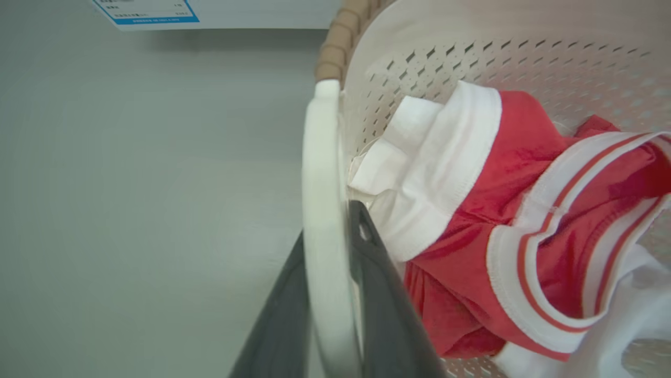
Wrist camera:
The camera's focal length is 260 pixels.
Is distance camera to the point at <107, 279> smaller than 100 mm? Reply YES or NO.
NO.

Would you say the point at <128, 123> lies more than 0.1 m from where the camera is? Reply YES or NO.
YES.

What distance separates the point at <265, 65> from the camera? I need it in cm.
24.9 cm or so.

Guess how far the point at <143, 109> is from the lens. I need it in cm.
It's 23.6 cm away.

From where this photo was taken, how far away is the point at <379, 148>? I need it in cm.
Estimated at 18.5 cm.

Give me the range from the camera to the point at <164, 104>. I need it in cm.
23.8 cm, roughly.

